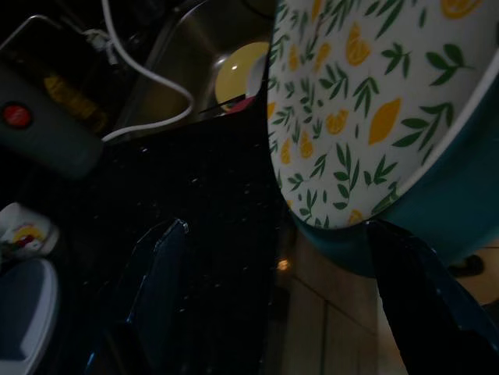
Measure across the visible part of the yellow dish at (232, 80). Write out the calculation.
Real size ≈ 19.1 cm
Edges: (220, 103), (253, 43)
Size in the image = √((253 - 220)² + (103 - 43)²) = 68 px
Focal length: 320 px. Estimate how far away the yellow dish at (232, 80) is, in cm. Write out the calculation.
Depth = focal length · real size / size in the image = 320 · 19.1 / 68 = 89.9 cm
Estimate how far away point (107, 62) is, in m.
0.79
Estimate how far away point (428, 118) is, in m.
0.10
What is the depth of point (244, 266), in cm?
33.7
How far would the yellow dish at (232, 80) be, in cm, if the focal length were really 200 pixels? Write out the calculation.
Depth = focal length · real size / size in the image = 200 · 19.1 / 68 = 56.2 cm
